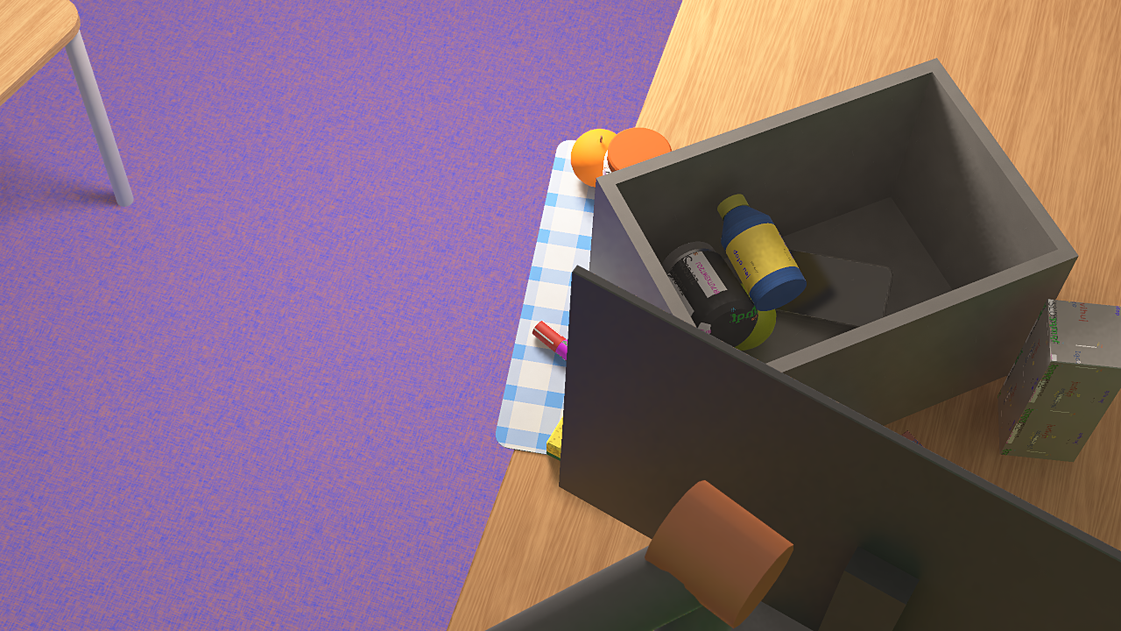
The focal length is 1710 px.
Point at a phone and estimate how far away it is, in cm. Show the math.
Location: (840, 289)
Edge pixels: (828, 321), (841, 258)
Apparent size = √((841 - 828)² + (321 - 258)²) = 64 px
Physical size ≈ 6.8 cm
Distance from the camera = focal length · physical size / apparent size = 1710 · 6.8 / 64 = 181.7 cm
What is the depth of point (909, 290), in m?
1.840
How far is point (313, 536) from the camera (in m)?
2.558
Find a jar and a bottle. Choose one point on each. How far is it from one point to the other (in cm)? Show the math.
Jar: pixel (711, 293), depth ≈ 167.8 cm
Bottle: pixel (759, 255), depth ≈ 167.0 cm
Gap across the image ≈ 5.9 cm
Depth gap = 167.8 - 167.0 = 0.8 cm
Straight-line distance = √(gap across the image² + depth gap²) = √(5.9² + 0.8²) = 6.0 cm
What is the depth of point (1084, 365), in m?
1.581
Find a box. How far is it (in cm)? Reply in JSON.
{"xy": [1061, 381], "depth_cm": 160.9}
